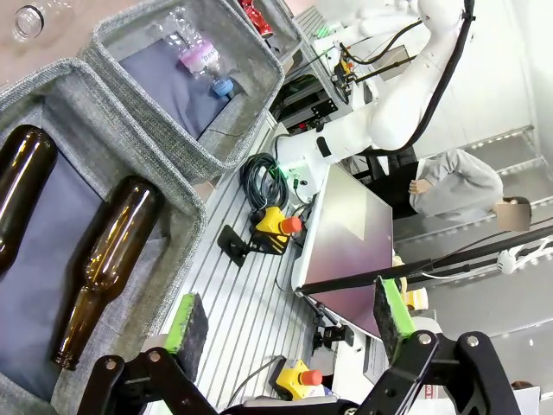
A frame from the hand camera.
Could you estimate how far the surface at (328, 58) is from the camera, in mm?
About 1664 mm from the camera.
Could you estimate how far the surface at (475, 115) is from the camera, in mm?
2821 mm from the camera.
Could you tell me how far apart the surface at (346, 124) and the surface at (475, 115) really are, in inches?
About 116 in.
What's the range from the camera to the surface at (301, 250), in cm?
Depth: 89 cm.
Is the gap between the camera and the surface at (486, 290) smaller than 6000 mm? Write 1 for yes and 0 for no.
1
